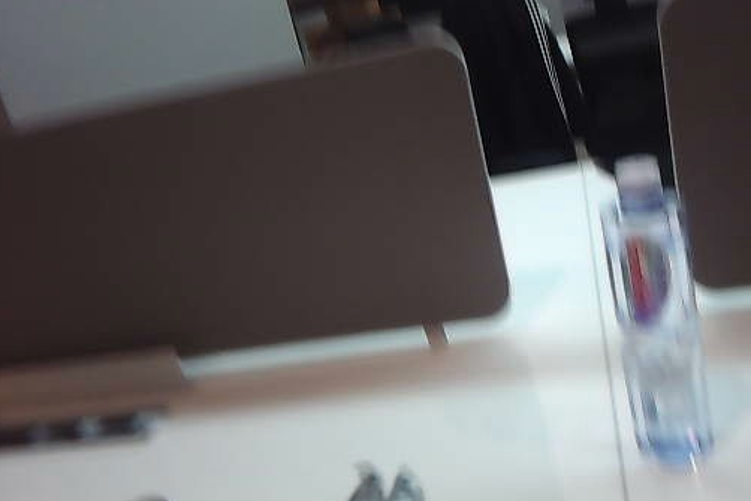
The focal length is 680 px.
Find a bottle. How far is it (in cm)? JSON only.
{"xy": [657, 316], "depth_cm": 51.6}
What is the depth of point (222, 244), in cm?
81.5
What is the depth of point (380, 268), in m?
0.798
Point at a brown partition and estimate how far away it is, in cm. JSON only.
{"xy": [237, 210], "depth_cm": 79.6}
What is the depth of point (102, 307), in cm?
87.1
